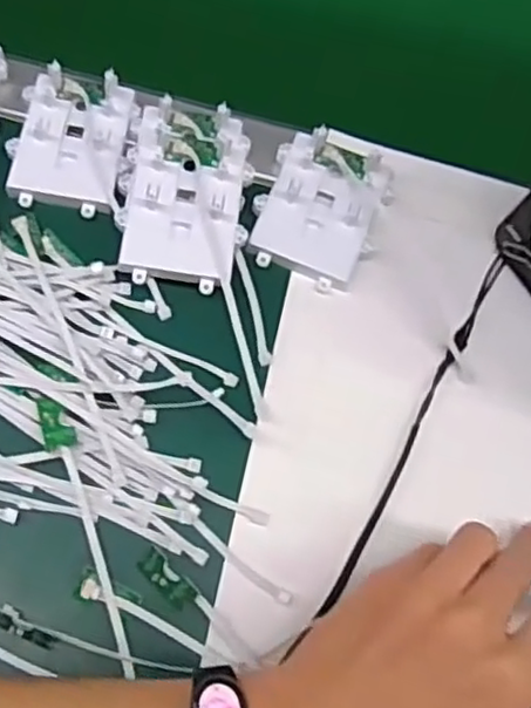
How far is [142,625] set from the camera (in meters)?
0.35

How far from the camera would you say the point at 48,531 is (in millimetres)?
357

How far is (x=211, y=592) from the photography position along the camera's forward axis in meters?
0.36

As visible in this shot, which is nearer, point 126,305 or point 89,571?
point 89,571

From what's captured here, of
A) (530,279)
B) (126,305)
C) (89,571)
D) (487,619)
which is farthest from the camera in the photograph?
(530,279)

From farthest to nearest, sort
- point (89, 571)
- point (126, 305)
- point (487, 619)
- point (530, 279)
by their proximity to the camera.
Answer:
1. point (530, 279)
2. point (126, 305)
3. point (89, 571)
4. point (487, 619)

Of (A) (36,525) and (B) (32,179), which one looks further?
(B) (32,179)

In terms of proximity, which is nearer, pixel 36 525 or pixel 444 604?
pixel 444 604

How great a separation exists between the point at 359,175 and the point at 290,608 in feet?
0.78

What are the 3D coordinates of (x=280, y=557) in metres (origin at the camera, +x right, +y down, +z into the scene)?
(0.005, 0.096, 0.379)

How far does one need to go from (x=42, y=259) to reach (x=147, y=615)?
0.19 m

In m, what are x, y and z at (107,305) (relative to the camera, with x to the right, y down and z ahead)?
(-0.085, -0.026, 0.398)

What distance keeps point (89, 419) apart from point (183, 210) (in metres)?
0.12

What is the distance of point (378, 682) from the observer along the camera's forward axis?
0.31 m

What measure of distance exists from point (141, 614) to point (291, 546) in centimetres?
7.9

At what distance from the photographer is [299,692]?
0.30 meters

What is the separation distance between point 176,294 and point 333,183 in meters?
0.11

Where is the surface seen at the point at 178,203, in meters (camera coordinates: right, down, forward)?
(-0.048, -0.082, 0.406)

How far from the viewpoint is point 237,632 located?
36.1 cm

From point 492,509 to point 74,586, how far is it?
0.21 meters

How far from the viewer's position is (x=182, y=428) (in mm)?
388

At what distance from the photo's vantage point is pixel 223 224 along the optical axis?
1.336 ft

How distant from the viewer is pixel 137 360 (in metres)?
0.39
